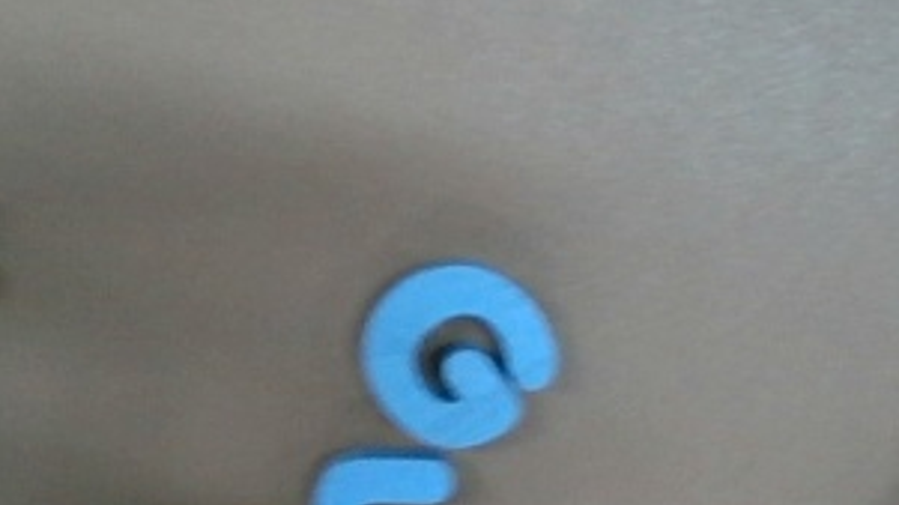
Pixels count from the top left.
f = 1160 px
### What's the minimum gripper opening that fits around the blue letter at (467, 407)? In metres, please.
0.032 meters.

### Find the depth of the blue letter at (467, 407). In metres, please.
0.202 meters.

